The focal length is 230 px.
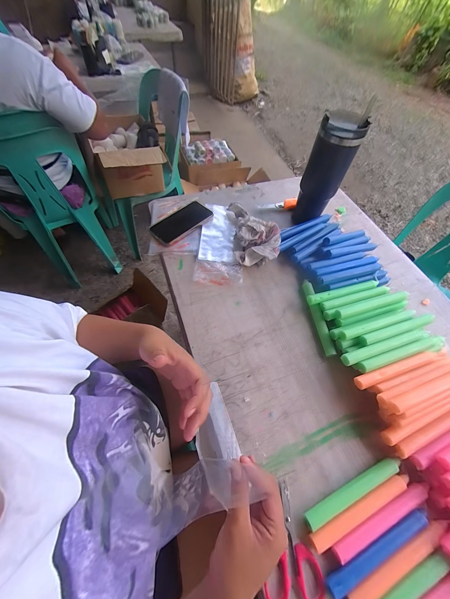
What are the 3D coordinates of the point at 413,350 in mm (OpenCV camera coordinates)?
(324, 88, 396)

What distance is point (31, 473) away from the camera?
172mm

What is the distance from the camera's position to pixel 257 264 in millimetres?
528

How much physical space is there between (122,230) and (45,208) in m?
0.671

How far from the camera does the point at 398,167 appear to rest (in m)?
2.144

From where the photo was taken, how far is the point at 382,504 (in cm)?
30.8

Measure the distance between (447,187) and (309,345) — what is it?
0.856m

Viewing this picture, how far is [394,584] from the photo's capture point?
272mm

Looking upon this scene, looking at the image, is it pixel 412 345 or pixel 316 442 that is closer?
pixel 316 442

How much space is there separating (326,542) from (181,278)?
0.463 metres

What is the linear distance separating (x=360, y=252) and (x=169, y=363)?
1.643ft

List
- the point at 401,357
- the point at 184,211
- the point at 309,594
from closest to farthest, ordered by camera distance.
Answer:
the point at 309,594, the point at 401,357, the point at 184,211

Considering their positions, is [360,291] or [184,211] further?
[184,211]

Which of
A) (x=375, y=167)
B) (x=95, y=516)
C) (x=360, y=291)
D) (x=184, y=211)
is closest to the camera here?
(x=95, y=516)

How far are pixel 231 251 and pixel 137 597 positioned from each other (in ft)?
1.684

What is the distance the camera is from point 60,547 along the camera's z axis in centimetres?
17.6

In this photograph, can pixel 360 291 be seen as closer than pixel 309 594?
No

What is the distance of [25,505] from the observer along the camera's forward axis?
0.532 feet

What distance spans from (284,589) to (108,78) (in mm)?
1629

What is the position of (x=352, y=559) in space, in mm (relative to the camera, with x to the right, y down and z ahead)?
(155, 317, 281)

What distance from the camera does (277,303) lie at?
1.597 feet

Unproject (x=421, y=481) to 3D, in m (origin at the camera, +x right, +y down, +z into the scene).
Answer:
(0.281, 0.261, 0.330)

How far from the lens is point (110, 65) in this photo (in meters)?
1.128
